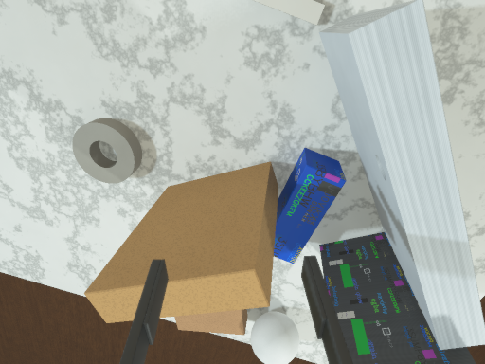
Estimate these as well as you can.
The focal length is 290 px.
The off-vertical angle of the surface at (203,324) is 90 degrees.
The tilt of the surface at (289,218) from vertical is 90 degrees.
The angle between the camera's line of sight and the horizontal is 61 degrees.
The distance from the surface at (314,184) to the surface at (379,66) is 0.15 m.
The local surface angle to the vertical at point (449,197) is 90 degrees.
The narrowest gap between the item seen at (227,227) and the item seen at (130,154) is 0.04 m.
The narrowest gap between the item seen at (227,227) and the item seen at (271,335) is 0.18 m.
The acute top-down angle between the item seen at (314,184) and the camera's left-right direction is 70 degrees.
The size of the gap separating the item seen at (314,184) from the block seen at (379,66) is 0.02 m.
